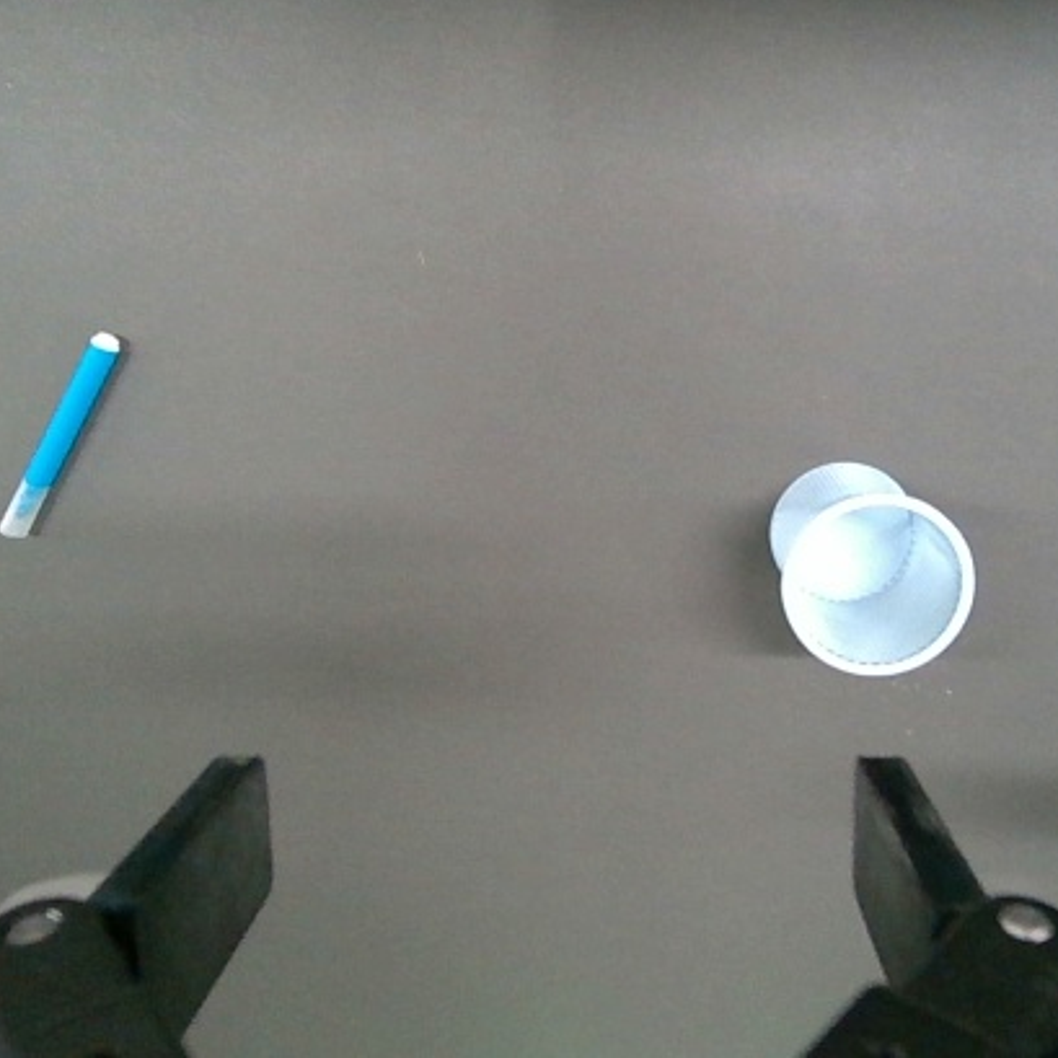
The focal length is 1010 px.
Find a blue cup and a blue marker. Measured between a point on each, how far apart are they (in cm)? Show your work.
Blue cup: pixel (873, 565), depth ≈ 53.8 cm
Blue marker: pixel (102, 353), depth ≈ 55.1 cm
Gap across the image ≈ 43.8 cm
Depth gap = 55.1 - 53.8 = 1.3 cm
Total distance = √(gap across the image² + depth gap²) = √(43.8² + 1.3²) = 43.8 cm
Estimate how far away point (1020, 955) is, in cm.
9.9
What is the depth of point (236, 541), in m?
0.578
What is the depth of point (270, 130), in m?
0.537
